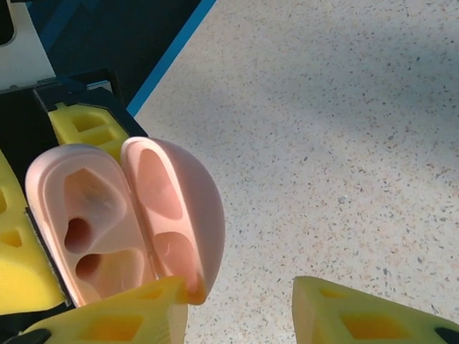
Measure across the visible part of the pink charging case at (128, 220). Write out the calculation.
Actual size ≈ 4.5 cm
Opposite edges: (36, 222), (223, 219)
Apparent size = √((223 − 36)² + (222 − 219)²) = 187 px
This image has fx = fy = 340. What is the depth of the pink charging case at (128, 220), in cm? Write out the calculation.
Distance from the camera = focal length × actual size ÷ apparent size = 340 × 4.5 ÷ 187 = 8.2 cm
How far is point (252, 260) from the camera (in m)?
0.349
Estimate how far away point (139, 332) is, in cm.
6.3
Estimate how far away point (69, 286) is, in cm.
8.6
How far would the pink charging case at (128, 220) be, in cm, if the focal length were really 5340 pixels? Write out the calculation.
Distance from the camera = focal length × actual size ÷ apparent size = 5340 × 4.5 ÷ 187 = 128.5 cm
